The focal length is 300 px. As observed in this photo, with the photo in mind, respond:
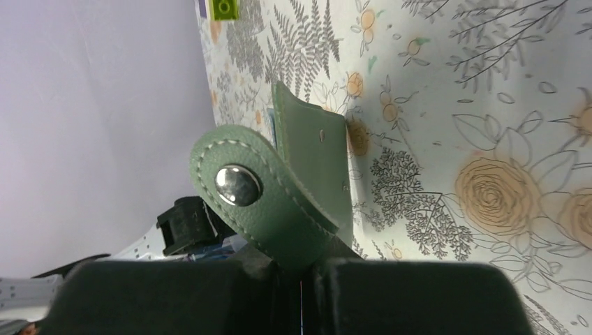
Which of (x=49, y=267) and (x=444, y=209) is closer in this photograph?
(x=444, y=209)

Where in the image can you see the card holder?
[311,164]

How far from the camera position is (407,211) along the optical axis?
0.201 meters

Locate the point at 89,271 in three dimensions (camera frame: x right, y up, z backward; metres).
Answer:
(-0.024, -0.011, -0.034)

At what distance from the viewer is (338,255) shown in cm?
8.3

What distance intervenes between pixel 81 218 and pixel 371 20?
2.522 feet

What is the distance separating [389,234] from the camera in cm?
22.3

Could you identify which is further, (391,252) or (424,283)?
(391,252)

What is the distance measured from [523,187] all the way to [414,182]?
0.207ft

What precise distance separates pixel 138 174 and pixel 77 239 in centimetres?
20.2

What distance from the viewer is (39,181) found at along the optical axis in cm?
63.1

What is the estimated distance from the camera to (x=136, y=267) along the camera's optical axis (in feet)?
0.112

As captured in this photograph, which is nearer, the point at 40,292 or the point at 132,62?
the point at 40,292

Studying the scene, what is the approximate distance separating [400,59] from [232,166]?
145 millimetres

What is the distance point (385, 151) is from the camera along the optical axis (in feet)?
0.678

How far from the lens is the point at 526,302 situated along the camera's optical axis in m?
0.143

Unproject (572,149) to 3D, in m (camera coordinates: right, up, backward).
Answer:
(0.104, 0.008, -0.113)

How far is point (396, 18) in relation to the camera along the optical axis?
17.1 centimetres
